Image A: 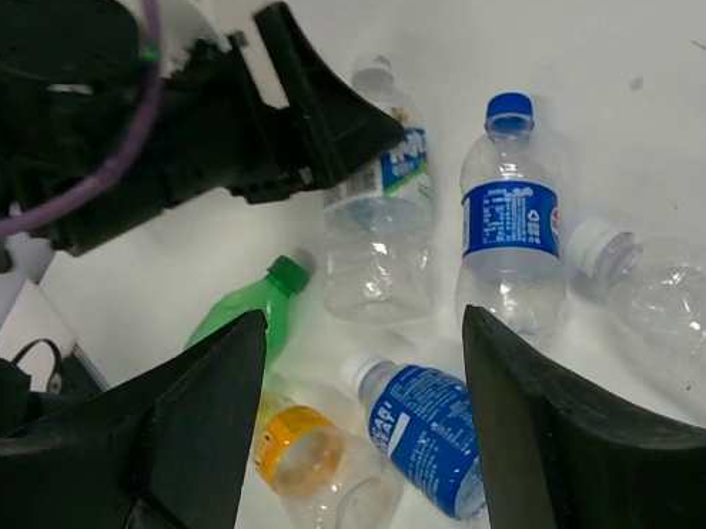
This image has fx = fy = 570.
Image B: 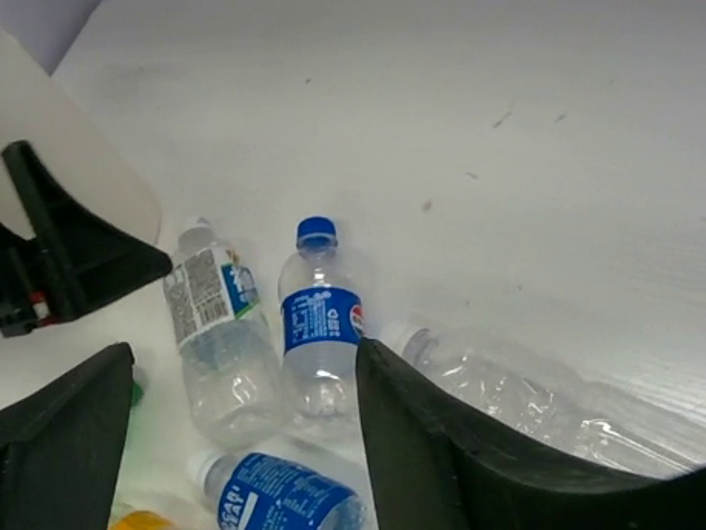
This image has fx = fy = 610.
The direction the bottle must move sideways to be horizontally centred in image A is left.
